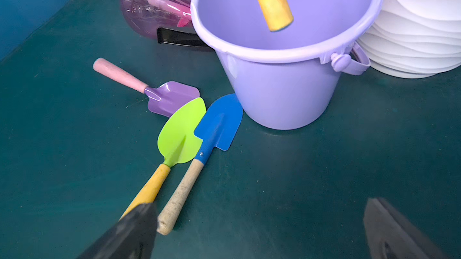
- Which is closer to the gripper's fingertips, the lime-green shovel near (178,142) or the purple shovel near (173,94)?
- The lime-green shovel.
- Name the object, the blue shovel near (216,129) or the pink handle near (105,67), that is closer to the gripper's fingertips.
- The blue shovel.
